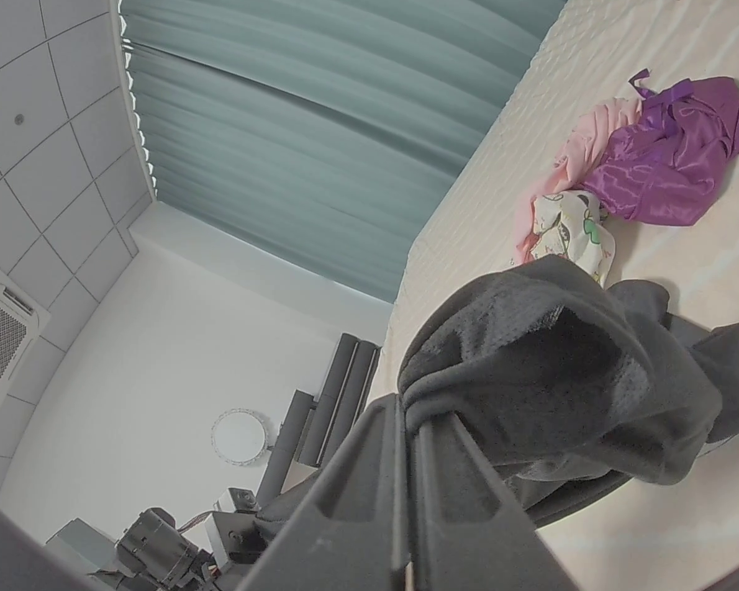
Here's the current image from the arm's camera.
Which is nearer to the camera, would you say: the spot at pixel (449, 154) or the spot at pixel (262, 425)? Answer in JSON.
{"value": "spot at pixel (449, 154)"}
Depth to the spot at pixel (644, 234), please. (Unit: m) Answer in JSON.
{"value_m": 0.32}
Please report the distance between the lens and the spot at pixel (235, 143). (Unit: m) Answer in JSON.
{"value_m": 2.11}
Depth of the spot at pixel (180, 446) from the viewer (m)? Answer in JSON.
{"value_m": 2.59}
